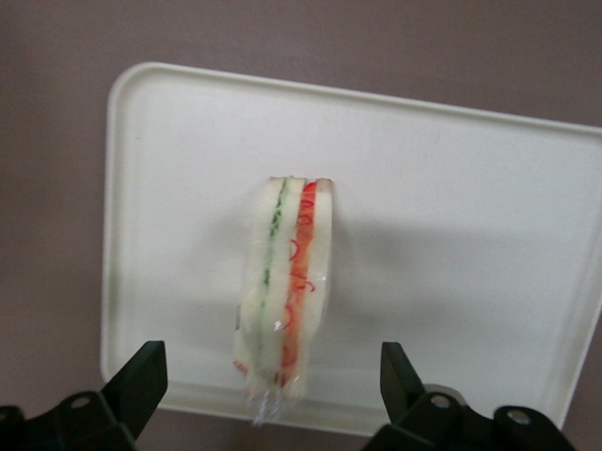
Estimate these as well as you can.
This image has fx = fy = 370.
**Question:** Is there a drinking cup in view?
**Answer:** No, there is no drinking cup in view.

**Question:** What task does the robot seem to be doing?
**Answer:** Picking up or placing food

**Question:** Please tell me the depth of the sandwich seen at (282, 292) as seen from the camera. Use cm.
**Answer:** 20.9

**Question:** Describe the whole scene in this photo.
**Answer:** A sandwich in clear wrapping, with green and red-orange filling showing, lies on a pale rectangular tray. The tray rests on a plain brownish surface. Two black gripper fingers reach in from the bottom corners of the view.

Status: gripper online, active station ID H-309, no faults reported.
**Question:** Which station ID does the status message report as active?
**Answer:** H-309

